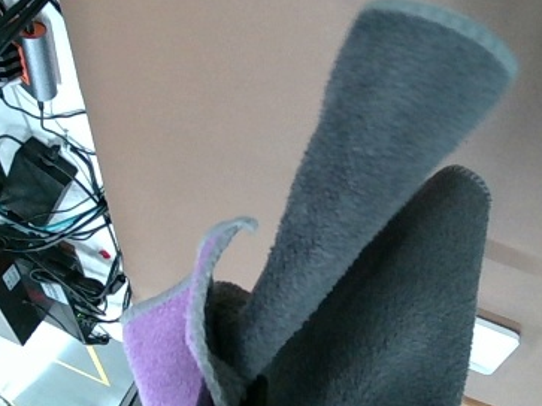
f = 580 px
**How far apart, point to point, are the surface at (x=54, y=185) and the surface at (x=342, y=232) (mm)? Answer in a sentence.**
Measured in 3D, the distance from the surface at (x=54, y=185) to the surface at (x=342, y=232) is 796 millimeters.

**Depth reading at the towel located at (x=390, y=250) (mm)? Answer in a sentence.**
The z-distance from the camera to the towel located at (x=390, y=250) is 179 millimeters.

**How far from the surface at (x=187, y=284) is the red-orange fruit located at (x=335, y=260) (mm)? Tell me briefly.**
No red-orange fruit in view, so I can't say.

